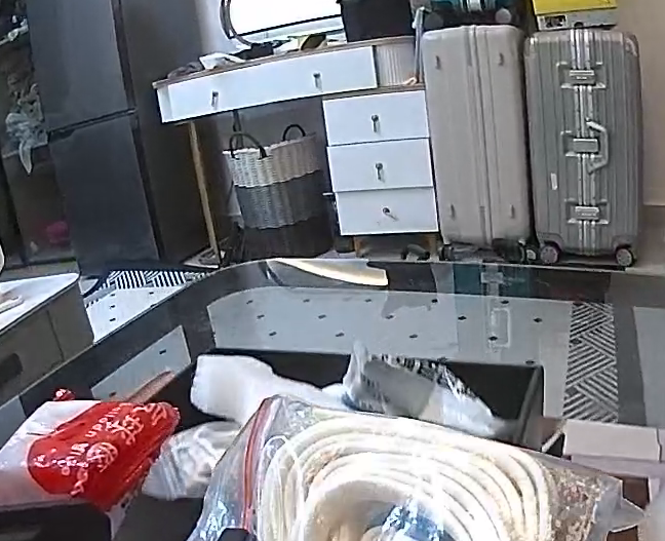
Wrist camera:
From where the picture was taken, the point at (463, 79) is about 1.85 m away.
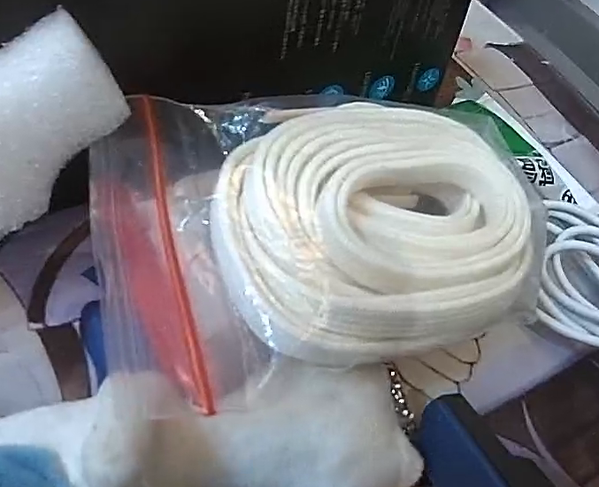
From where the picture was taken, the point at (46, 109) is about 0.09 m away.
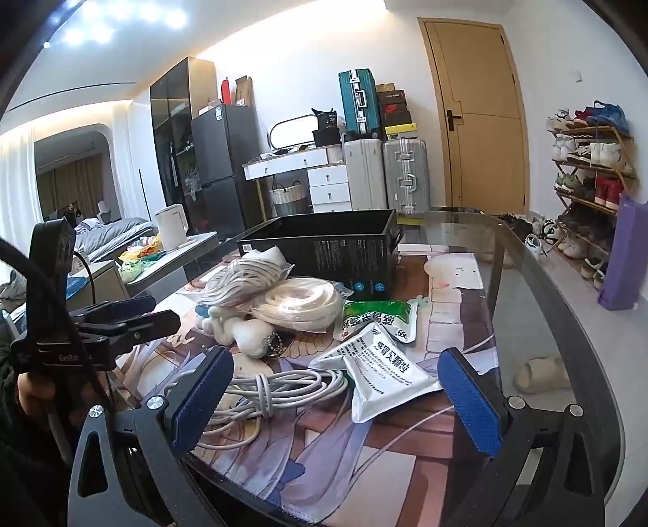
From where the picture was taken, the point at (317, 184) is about 2.03 m away.
